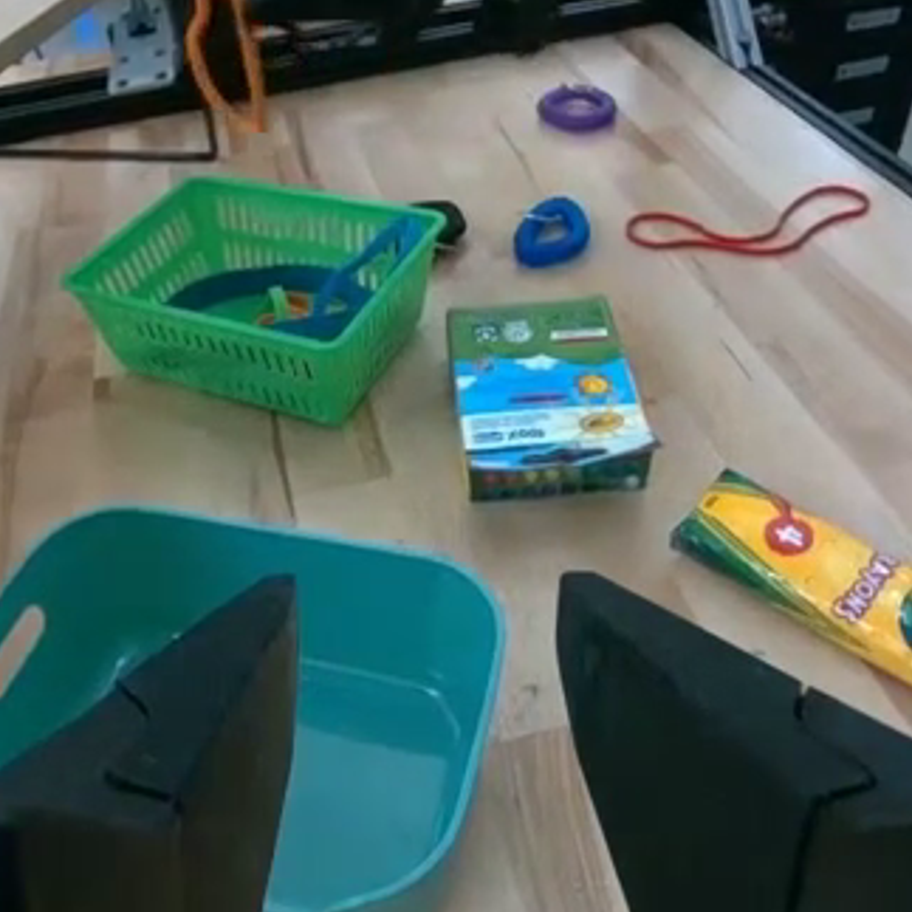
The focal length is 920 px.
Tell me, which is closer to the gripper's fingertips: the teal bin located at (131, 568) or the crayon box located at (557, 439)?
teal bin
Relative to the yellow crayon packet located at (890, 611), tell me if the crayon box located at (557, 439) is right or left in the image.
left
The yellow crayon packet won't move. To reach it, does the crayon box located at (557, 439) go up or down in the image?
down
With a forward move of 3 inches, do the fingertips end up beyond where they'd be level with the yellow crayon packet?
no
